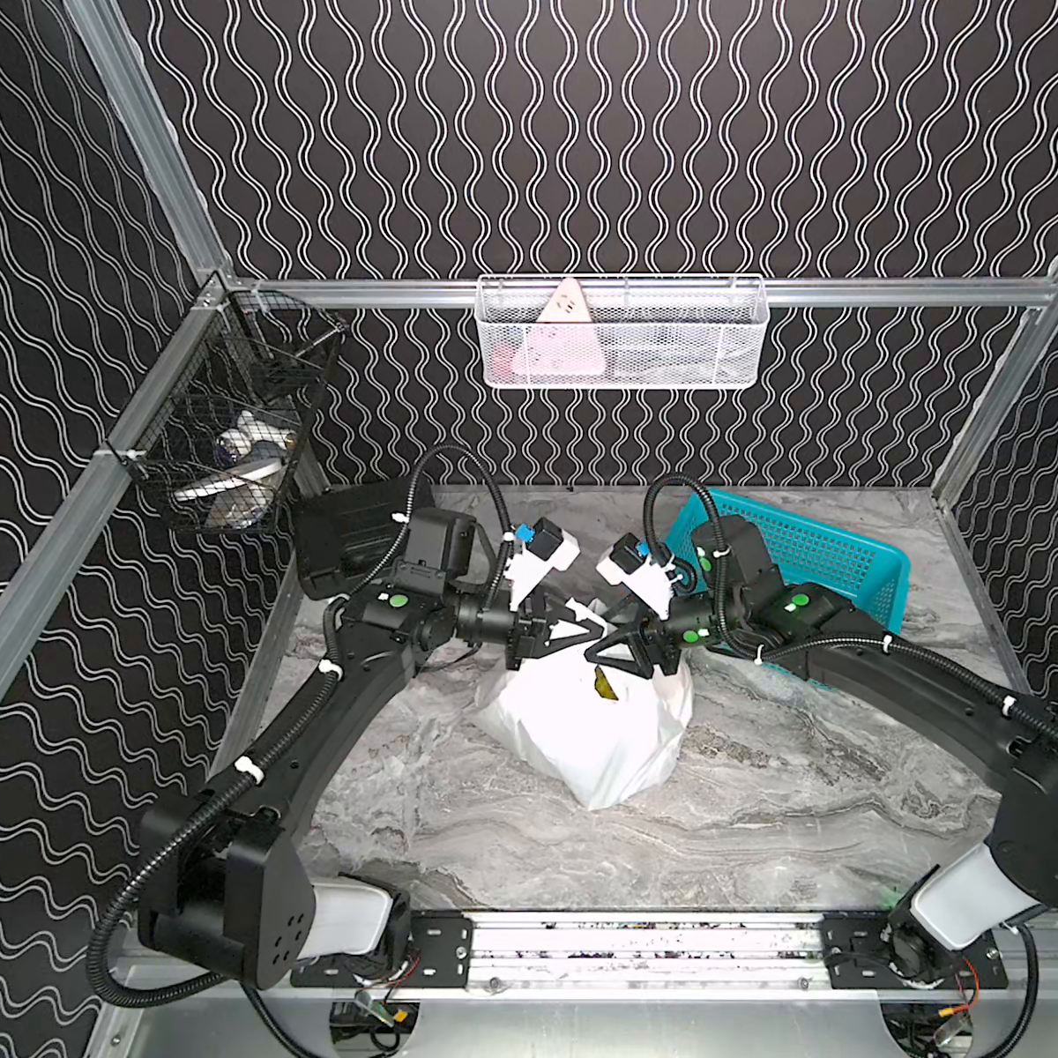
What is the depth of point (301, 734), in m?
0.47
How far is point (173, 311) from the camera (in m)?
0.87
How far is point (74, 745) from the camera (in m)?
0.69
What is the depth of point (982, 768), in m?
0.48
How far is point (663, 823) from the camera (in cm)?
85.9
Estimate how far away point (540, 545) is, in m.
0.65
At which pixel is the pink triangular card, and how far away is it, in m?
(563, 339), 0.905 m
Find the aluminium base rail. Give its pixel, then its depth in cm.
(512, 957), 77.0 cm
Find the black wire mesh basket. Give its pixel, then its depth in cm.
(219, 438), 85.8 cm
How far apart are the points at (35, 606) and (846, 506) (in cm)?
116.1
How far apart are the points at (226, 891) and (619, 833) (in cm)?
53.0
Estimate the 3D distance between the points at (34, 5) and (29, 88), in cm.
9.5
